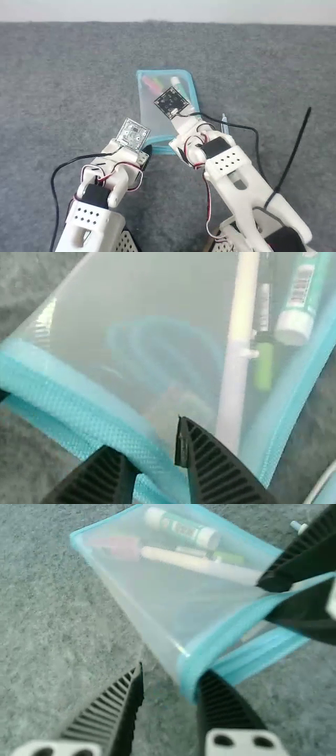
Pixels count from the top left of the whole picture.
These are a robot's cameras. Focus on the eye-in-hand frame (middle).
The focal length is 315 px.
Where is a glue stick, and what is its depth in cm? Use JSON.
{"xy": [308, 278], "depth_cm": 20.7}
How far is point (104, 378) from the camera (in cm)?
16.7
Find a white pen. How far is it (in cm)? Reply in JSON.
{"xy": [239, 354], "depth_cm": 18.6}
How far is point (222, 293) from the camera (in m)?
0.192
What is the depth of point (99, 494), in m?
0.092
